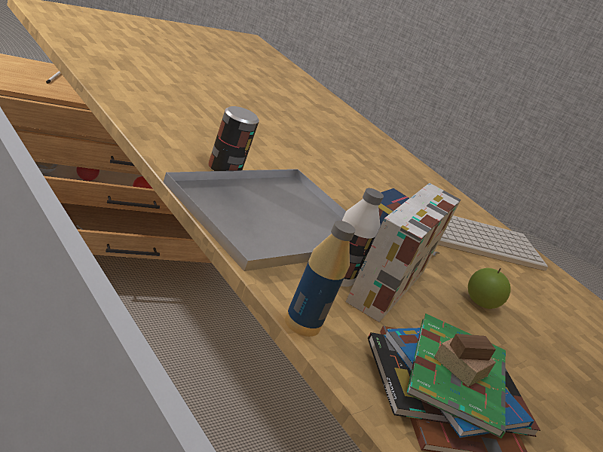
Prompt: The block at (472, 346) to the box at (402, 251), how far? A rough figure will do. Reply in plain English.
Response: The distance is about 18cm.

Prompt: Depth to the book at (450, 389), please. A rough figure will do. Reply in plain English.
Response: Looks like 92cm.

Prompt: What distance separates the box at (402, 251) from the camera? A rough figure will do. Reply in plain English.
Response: 103cm from the camera.

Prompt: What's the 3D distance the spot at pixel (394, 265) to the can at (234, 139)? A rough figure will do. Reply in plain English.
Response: My estimate is 42cm.

